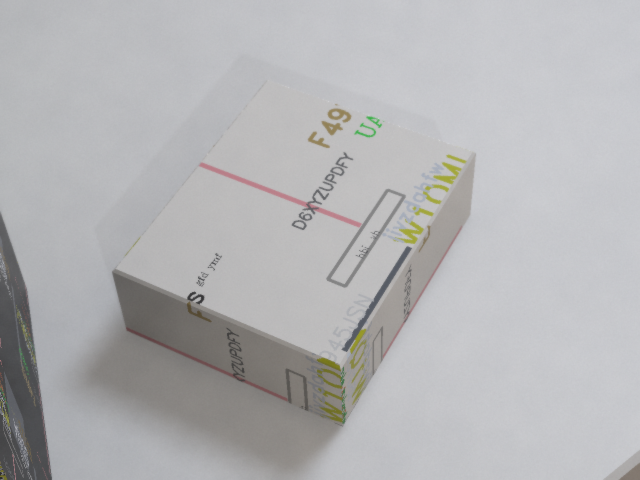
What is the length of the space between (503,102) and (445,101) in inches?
0.74

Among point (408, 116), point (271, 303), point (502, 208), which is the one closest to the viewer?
point (271, 303)

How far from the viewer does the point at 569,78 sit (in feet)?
1.355

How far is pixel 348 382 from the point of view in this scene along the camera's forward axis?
0.319 metres

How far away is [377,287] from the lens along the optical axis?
0.324 meters

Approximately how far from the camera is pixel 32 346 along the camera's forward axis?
0.343 metres

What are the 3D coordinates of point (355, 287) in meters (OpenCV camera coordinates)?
(0.009, 0.012, 0.324)

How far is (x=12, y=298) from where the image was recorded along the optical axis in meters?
0.320

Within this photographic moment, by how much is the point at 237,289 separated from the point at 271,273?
0.010 meters

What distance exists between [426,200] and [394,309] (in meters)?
0.032

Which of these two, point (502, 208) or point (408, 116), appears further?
point (408, 116)

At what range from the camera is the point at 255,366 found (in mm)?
329

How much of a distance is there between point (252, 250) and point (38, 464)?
78 mm

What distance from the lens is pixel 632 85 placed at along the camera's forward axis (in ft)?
1.345

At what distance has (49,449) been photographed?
1.077ft

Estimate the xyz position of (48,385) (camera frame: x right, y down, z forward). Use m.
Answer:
(-0.074, 0.040, 0.341)

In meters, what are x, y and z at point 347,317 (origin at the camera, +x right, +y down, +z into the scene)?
(0.007, 0.020, 0.318)

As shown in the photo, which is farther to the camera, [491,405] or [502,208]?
[502,208]

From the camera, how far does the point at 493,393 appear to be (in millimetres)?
335

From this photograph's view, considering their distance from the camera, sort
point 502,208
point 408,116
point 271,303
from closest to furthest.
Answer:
point 271,303
point 502,208
point 408,116

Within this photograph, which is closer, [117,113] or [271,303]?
[271,303]

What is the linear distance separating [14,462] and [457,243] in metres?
0.157

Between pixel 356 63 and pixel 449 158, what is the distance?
81 mm
